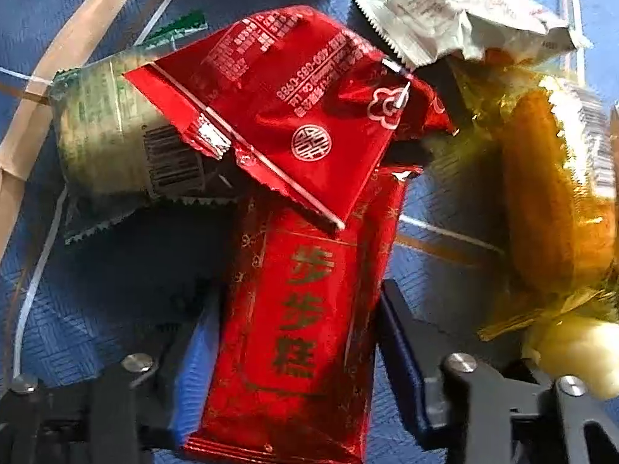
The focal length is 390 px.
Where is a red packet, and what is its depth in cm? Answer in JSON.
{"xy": [288, 404], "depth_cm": 10.1}
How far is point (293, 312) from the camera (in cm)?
10.7
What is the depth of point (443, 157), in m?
0.13
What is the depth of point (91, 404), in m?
0.06
